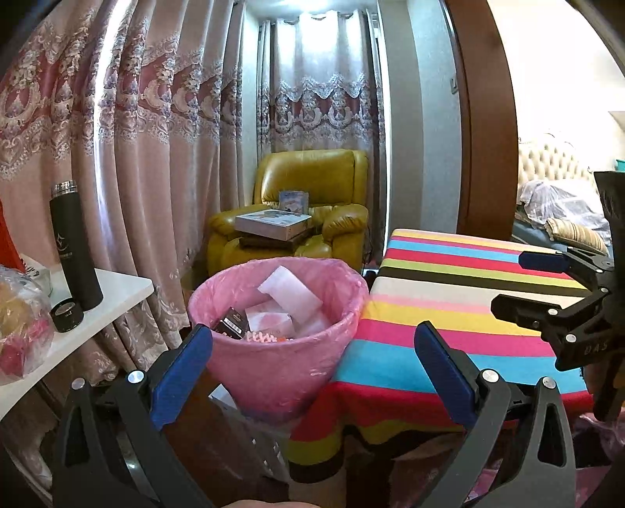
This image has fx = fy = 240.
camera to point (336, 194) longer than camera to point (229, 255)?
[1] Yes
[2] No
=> [1] Yes
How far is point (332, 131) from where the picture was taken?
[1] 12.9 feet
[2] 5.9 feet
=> [2] 5.9 feet
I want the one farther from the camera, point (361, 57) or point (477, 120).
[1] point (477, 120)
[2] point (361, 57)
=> [2] point (361, 57)
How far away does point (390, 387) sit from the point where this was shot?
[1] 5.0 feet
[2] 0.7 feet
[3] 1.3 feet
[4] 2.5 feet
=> [2] 0.7 feet
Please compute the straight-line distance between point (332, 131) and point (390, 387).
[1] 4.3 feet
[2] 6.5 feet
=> [2] 6.5 feet
